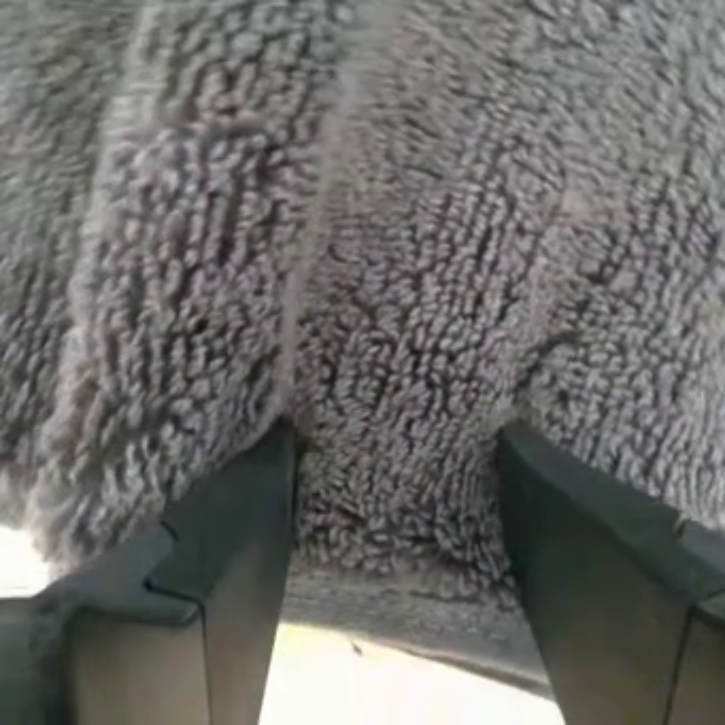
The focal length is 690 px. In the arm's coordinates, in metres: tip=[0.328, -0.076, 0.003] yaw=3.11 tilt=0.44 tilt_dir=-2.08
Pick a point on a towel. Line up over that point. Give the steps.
Towel: pixel (9, 141)
Going straight down, the gripper lands at: (400, 469)
Offset right in the picture ≈ -0.061 m
Offset up in the picture ≈ 0.051 m
Picture right, in the arm's axes = (cos(yaw), sin(yaw)) = (cos(3.11), sin(3.11)) = (-1.000, 0.032)
Picture up, in the arm's axes = (-sin(yaw), cos(yaw)) = (-0.032, -1.000)
Move = offset right * picture right + offset up * picture up = -0.061 * (-1.000, 0.032) + 0.051 * (-0.032, -1.000) = (0.059, -0.053) m
New position = tip + move = (0.328, -0.076) + (0.059, -0.053) = (0.387, -0.129) m
Length of the move = sqrt(0.059^2 + (-0.053)^2) = 0.079 m
Lined up to begin with (within 0.02 m)? 0.079 >= 0.02, so no
